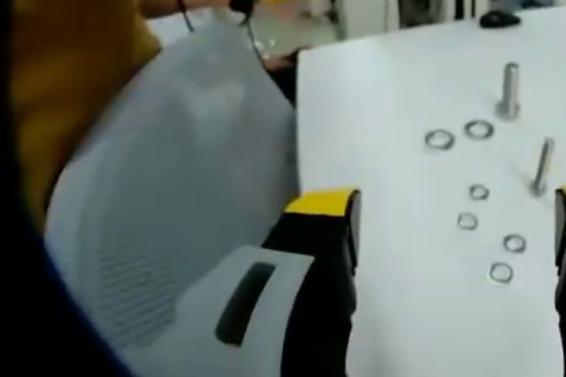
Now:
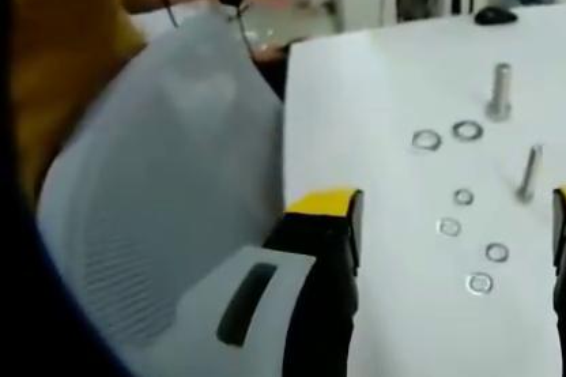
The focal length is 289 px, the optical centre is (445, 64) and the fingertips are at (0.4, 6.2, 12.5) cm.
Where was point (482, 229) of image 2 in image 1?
[498, 222]
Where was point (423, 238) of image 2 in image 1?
[441, 233]
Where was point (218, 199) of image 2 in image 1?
[233, 203]
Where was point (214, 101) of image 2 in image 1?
[225, 107]
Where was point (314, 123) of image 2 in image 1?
[327, 127]
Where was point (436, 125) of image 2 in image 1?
[448, 125]
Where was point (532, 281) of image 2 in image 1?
[543, 274]
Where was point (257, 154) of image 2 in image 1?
[269, 159]
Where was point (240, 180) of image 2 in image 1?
[254, 184]
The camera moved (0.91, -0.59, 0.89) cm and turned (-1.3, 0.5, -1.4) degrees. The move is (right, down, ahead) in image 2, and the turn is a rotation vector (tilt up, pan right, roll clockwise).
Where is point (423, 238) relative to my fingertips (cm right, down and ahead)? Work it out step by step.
Match in image 1: (441, 233)
Lens distortion: too large to triangulate
Depth ≈ 19.5 cm
Right of the camera ≈ -1.7 cm
Down from the camera ≈ 13.6 cm
From the fingertips = (right, down, depth) − fingertips = (-1.7, 13.6, 19.5) − (0.4, 6.2, 12.5) = (-2.1, 7.4, 7.0) cm
Would closing now pinch that exact spot? no
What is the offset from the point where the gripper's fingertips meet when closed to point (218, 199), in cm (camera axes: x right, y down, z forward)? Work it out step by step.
Match in image 1: (233, 203)
Lens distortion: too large to triangulate
Depth ≈ 16.7 cm
Right of the camera ≈ -19.3 cm
Down from the camera ≈ 11.4 cm
From the fingertips = (right, down, depth) − fingertips = (-19.3, 11.4, 16.7) − (0.4, 6.2, 12.5) = (-19.7, 5.2, 4.2) cm
Would closing now pinch that exact spot? no
